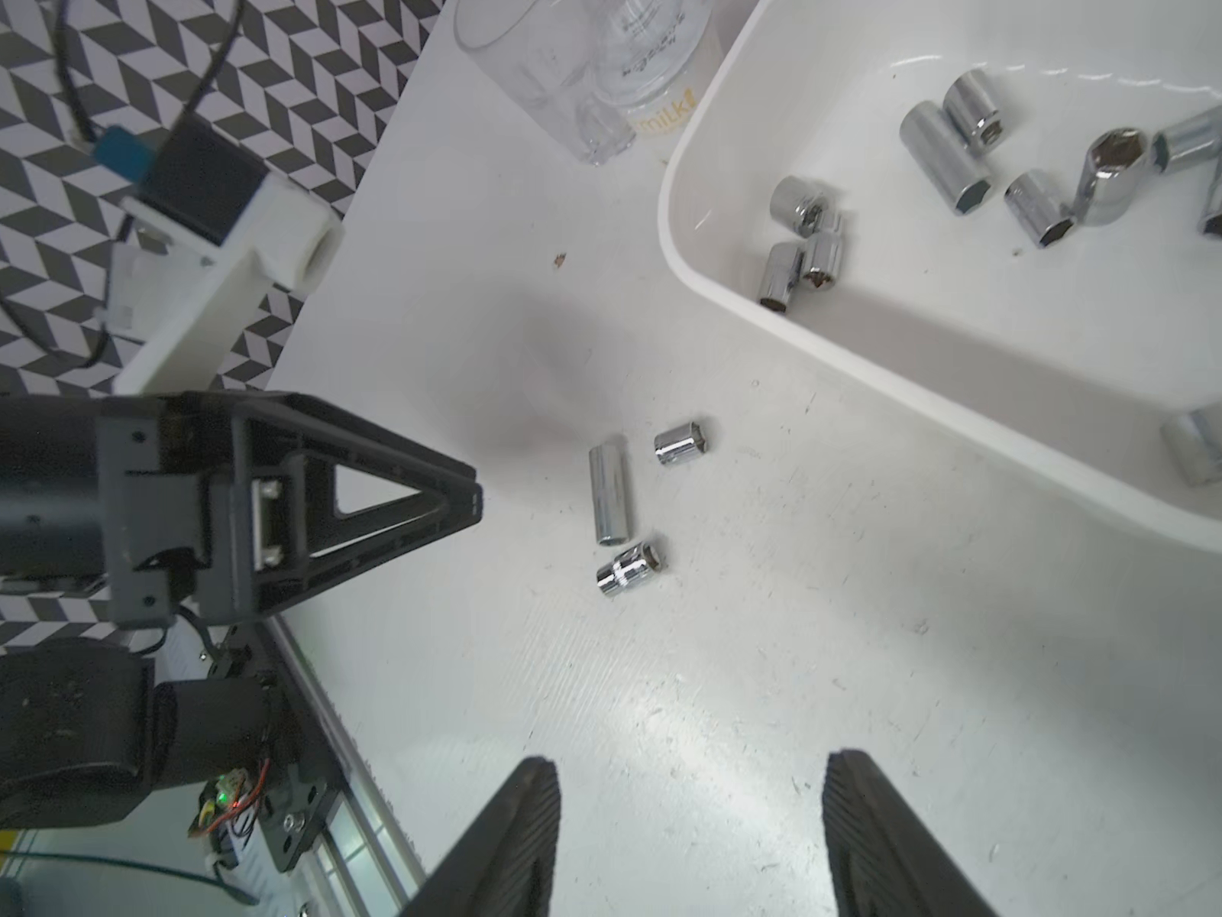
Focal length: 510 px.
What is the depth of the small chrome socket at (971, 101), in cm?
20.4
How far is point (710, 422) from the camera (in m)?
0.25
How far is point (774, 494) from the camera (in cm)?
22.4
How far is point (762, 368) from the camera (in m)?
0.24
